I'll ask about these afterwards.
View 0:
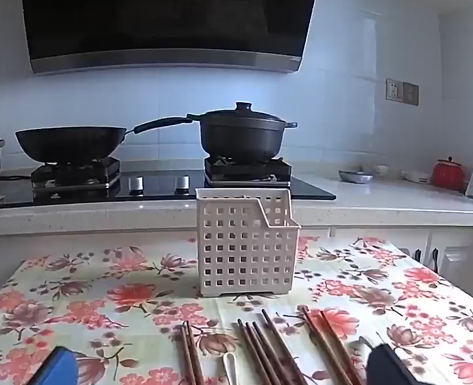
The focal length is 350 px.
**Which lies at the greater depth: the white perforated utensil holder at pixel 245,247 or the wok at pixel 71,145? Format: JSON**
{"result": "wok"}

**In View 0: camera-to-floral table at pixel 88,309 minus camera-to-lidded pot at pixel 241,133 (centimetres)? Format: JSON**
{"result_cm": -42.7}

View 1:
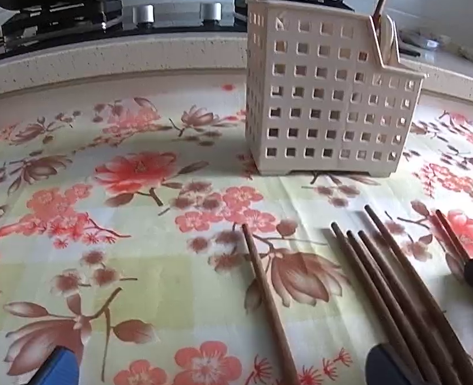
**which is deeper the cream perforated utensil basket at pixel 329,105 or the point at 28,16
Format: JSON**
{"result": "point at 28,16"}

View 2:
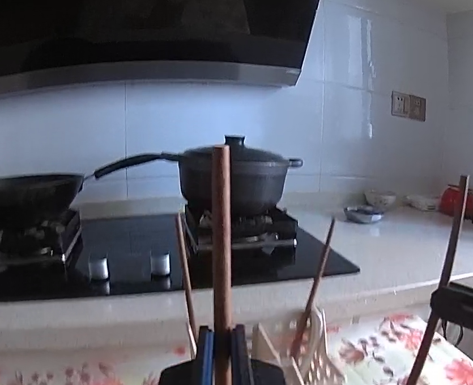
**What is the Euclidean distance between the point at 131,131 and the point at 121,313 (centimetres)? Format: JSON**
{"result_cm": 63.4}

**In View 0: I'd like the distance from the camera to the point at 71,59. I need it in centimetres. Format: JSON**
{"result_cm": 99.7}

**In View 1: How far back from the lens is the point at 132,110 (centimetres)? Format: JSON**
{"result_cm": 42.5}

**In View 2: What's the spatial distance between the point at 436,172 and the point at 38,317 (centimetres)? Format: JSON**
{"result_cm": 140.4}

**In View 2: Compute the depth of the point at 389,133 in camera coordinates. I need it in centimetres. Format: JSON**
{"result_cm": 117.2}

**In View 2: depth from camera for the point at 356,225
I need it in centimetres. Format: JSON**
{"result_cm": 90.7}

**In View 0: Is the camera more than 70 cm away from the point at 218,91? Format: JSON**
{"result": true}

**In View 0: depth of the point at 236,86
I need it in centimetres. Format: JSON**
{"result_cm": 122.5}

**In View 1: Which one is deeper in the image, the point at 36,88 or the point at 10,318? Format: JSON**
{"result": "point at 36,88"}

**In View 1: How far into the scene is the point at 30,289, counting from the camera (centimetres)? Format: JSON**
{"result_cm": 18.4}

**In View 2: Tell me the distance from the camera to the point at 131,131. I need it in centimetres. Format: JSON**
{"result_cm": 95.3}

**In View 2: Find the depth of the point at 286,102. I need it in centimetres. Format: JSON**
{"result_cm": 105.9}

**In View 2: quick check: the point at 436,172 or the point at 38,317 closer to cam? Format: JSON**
{"result": "point at 38,317"}

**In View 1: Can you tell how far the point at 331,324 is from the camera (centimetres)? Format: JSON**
{"result_cm": 17.5}

